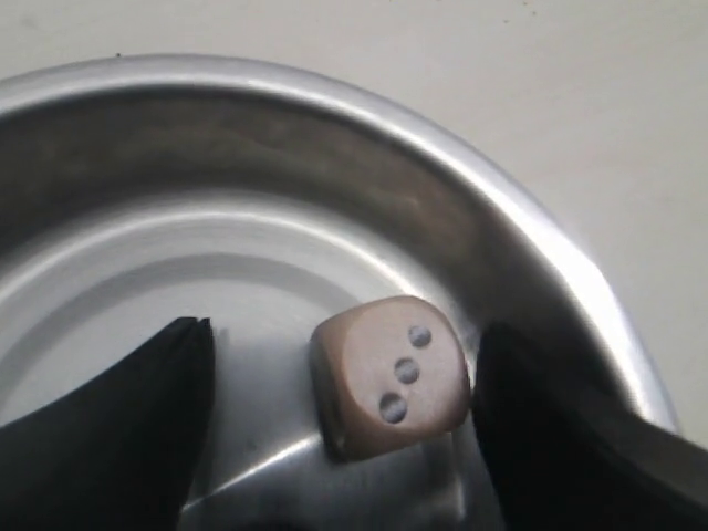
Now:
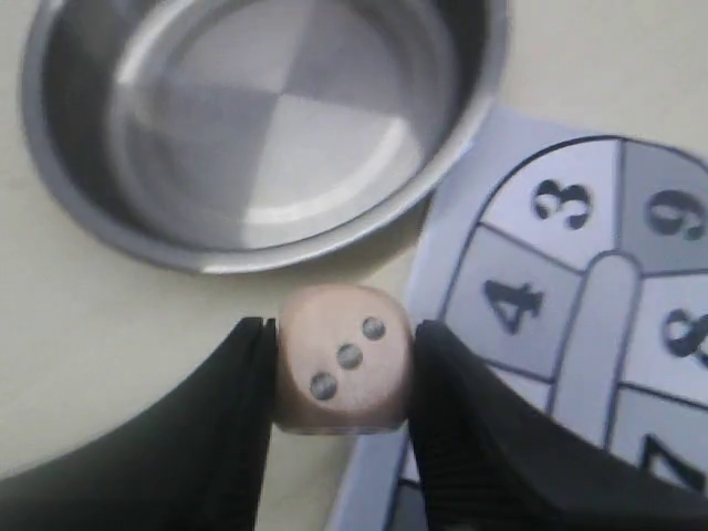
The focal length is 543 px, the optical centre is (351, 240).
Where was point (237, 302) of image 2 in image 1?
out of view
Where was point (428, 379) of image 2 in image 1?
on the gripper
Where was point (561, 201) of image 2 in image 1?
out of view
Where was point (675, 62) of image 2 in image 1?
out of view
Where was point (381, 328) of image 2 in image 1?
moved
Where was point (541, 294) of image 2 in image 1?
out of view
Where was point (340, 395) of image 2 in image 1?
moved
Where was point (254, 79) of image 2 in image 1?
hidden
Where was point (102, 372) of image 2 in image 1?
out of view
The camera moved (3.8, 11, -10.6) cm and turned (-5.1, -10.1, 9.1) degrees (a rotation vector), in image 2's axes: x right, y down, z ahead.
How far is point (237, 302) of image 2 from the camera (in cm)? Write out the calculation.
Same point in image 1: out of view, so can't triangulate
Depth by eye ≈ 21.7 cm
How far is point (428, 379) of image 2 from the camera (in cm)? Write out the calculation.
Same point in image 1: it moves with the camera, so can't triangulate
Depth by eye ≈ 10.2 cm
